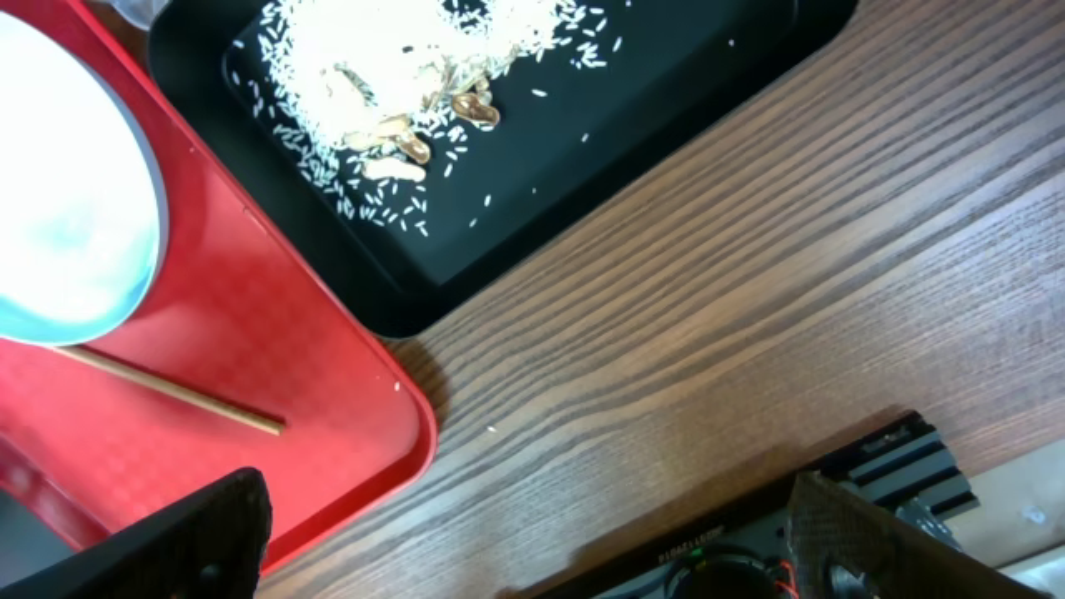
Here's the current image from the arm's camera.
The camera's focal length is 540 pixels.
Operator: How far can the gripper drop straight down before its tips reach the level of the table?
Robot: roughly 21.2 cm
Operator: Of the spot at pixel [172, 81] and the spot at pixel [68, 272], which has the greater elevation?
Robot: the spot at pixel [172, 81]
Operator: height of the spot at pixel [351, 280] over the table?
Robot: roughly 1.5 cm
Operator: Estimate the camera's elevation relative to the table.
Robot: roughly 28.9 cm
